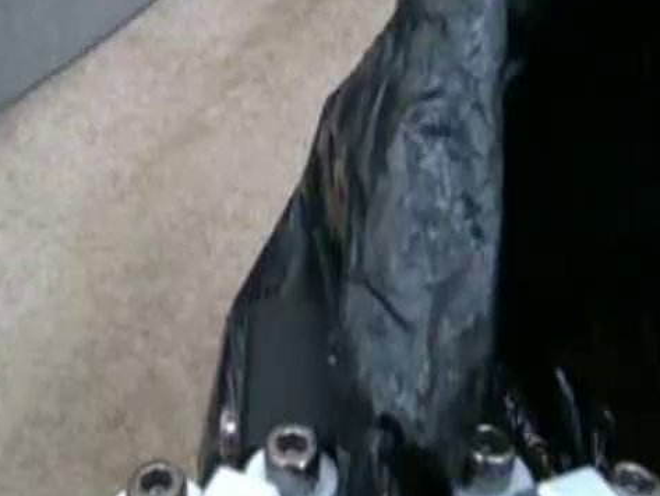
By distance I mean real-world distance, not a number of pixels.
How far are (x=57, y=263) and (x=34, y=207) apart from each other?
0.046m

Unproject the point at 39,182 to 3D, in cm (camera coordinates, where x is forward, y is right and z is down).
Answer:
(51.8, -22.7, -3.8)

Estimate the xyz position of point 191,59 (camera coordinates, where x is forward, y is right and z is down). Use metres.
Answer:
(0.628, -0.128, -0.130)

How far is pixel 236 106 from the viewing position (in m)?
0.608

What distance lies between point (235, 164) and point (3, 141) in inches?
7.35

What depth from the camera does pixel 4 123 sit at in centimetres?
54.0

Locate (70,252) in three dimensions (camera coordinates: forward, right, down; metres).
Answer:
(0.491, -0.192, 0.002)

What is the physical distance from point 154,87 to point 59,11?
91 mm

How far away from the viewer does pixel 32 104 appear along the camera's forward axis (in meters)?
0.557

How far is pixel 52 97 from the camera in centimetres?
56.6

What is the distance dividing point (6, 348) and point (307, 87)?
32.5 cm

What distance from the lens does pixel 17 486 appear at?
0.395m

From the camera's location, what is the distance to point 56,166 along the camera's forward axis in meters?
0.530

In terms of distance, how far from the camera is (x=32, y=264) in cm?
47.8

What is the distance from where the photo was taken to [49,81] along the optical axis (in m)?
0.574

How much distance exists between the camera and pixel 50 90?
570mm
